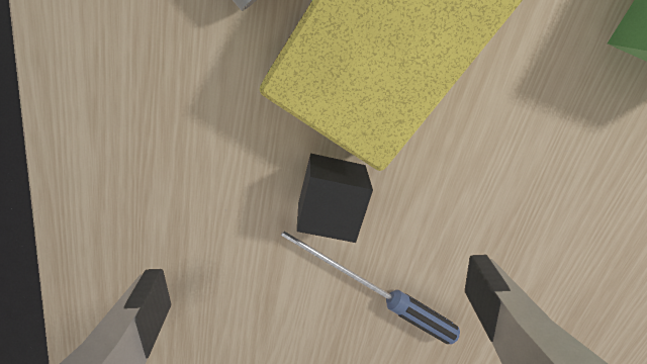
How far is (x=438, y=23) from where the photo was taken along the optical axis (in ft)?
0.512

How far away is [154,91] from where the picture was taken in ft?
0.655

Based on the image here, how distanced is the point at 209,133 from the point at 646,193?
245 mm

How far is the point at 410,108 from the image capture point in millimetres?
170

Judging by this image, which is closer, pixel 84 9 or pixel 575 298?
pixel 84 9

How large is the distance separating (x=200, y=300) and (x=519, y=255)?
199 mm

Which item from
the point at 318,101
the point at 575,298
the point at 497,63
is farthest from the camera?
the point at 575,298

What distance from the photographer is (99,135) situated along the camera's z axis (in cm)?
20.8

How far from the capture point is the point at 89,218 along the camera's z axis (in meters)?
0.229

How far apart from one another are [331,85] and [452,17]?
2.08 inches

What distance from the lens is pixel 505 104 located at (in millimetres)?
207

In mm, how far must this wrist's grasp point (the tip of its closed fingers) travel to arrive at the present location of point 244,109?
108

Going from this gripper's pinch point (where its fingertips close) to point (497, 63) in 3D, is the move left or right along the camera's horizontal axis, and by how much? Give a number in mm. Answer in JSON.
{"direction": "right", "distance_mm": 87}

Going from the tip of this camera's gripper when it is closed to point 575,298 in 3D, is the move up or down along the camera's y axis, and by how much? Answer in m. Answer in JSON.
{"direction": "down", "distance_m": 0.043}

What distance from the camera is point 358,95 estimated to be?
0.549ft

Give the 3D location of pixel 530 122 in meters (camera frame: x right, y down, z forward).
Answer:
(0.108, -0.031, 0.211)

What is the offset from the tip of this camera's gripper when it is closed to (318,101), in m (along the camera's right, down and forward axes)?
(0.000, -0.065, 0.038)

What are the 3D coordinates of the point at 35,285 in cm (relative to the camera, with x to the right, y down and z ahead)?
(-95.6, 34.4, 134.8)

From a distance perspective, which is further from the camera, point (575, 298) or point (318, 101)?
point (575, 298)

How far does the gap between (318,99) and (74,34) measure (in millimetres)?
120

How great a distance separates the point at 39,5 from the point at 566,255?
0.310 metres

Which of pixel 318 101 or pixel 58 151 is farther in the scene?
pixel 58 151

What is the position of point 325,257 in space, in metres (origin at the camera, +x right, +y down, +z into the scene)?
(0.001, 0.043, 0.234)

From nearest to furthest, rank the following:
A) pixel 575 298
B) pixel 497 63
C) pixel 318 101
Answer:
1. pixel 318 101
2. pixel 497 63
3. pixel 575 298

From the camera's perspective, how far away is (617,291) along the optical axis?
261 mm

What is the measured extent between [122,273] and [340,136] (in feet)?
0.540

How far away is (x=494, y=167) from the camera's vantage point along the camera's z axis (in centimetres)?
22.2
